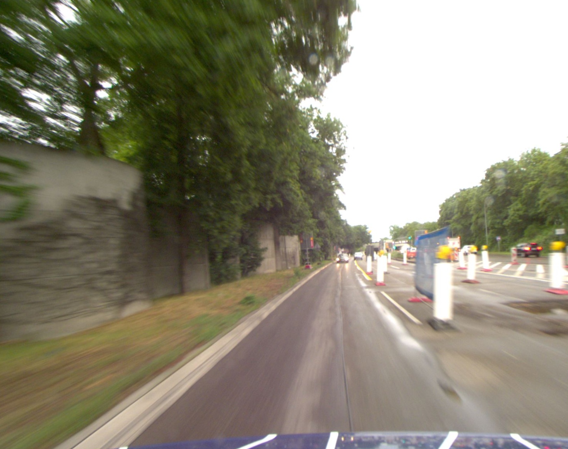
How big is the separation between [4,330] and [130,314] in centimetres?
260

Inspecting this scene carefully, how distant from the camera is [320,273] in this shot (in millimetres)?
28246

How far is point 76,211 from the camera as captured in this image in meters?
9.30

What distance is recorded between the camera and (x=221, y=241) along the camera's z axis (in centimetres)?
1592

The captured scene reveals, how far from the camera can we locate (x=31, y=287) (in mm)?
8566

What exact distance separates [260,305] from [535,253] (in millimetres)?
37962

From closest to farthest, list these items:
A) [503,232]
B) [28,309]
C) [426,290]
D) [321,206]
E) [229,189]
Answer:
[426,290]
[28,309]
[229,189]
[321,206]
[503,232]

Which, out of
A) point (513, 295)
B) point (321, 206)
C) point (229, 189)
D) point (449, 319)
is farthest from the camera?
point (321, 206)

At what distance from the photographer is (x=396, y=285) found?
52.6 ft

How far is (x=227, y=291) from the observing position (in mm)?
14852

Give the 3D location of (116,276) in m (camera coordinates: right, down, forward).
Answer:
(-4.28, 1.41, 9.91)

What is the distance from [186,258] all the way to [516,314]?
12934 mm

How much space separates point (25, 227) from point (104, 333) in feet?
9.35

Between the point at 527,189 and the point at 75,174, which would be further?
the point at 527,189

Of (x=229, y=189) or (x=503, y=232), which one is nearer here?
(x=229, y=189)

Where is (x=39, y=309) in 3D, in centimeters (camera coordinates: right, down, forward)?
(-532, 194, 859)

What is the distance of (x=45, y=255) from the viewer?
28.6 ft

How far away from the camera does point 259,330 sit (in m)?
7.89

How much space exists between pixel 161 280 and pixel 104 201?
23.2ft

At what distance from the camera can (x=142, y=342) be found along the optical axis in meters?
6.71

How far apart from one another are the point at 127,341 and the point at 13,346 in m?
2.94

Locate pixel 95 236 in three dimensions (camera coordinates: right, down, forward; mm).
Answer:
(-4570, 365, 9556)

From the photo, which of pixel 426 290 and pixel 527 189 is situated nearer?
pixel 426 290
